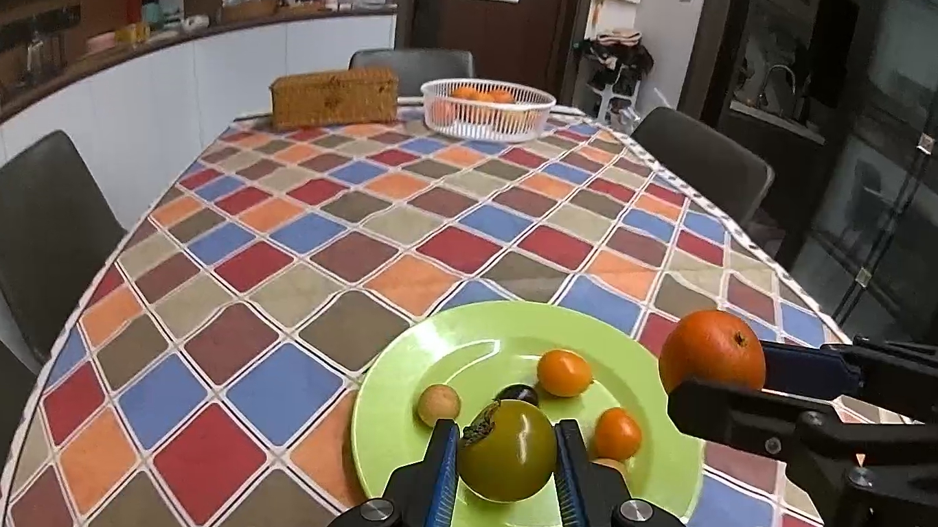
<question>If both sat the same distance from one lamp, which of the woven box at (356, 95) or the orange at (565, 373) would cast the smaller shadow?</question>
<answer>the orange</answer>
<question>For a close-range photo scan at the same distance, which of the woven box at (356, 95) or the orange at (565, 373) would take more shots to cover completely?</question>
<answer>the woven box</answer>
